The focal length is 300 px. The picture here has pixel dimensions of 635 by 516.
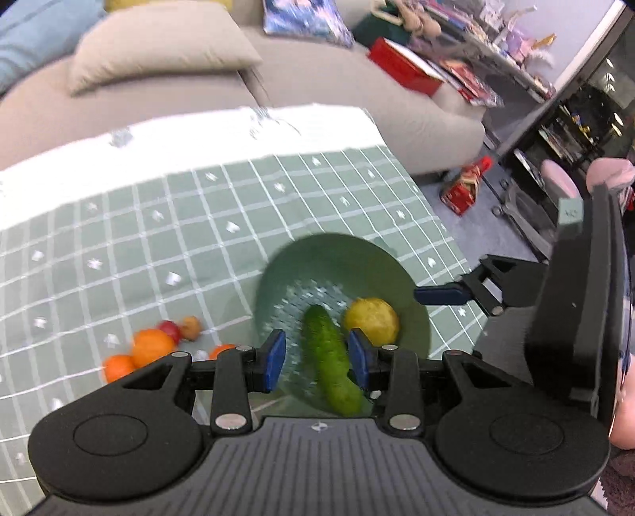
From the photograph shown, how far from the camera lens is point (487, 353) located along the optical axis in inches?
5.33

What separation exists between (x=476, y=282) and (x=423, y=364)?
4.89 inches

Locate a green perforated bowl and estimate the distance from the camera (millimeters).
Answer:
[373,266], 349 millimeters

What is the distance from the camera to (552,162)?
1283 mm

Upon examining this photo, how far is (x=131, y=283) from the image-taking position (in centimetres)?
29.5

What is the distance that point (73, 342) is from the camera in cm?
23.6

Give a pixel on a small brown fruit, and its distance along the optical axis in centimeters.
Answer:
[191,326], 28.3 centimeters

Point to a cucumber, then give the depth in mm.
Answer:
[331, 357], 262 mm

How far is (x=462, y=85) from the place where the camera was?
944 millimetres

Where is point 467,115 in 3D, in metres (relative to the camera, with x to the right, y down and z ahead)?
(0.618, -0.620, 0.999)

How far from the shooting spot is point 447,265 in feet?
1.576

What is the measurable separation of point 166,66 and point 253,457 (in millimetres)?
690

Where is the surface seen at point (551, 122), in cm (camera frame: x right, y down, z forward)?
(174.1, -106.3, 150.2)

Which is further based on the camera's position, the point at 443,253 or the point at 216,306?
the point at 443,253

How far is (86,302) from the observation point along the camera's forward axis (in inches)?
10.36

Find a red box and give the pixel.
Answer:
[464,186]

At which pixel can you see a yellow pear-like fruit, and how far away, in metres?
[371, 319], 0.314 metres

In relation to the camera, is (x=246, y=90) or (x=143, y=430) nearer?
(x=143, y=430)

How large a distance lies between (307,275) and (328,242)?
0.052m

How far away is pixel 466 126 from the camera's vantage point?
3.237ft

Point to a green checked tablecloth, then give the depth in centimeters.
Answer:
(198, 222), 36.5 centimeters

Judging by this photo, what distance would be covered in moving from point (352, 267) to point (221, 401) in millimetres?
297

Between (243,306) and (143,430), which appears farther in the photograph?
(243,306)
